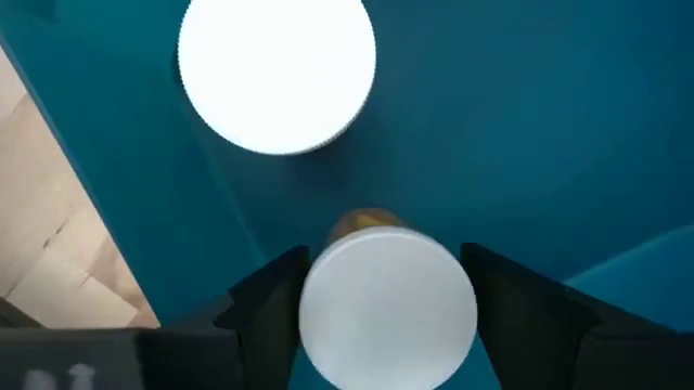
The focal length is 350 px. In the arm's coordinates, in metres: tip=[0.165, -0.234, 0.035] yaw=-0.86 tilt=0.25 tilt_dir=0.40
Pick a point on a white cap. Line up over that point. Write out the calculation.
White cap: pixel (388, 304)
Going straight down, the gripper lands at: (382, 259)
Offset right in the picture ≈ -0.002 m
Offset up in the picture ≈ -0.005 m
Picture right, in the arm's axes = (cos(yaw), sin(yaw)) = (cos(-0.86), sin(-0.86)) = (0.652, -0.758)
Picture up, in the arm's axes = (-sin(yaw), cos(yaw)) = (0.758, 0.652)
Move = offset right × picture right + offset up × picture up = -0.002 × (0.652, -0.758) + (-0.005) × (0.758, 0.652) = (-0.005, -0.002) m
New position = tip + move = (0.165, -0.234) + (-0.005, -0.002) = (0.160, -0.236) m
Distance to move = √((-0.005)² + (-0.002)²) = 0.005 m
Lined up to begin with (within 0.02 m)? 0.005 < 0.02, so yes
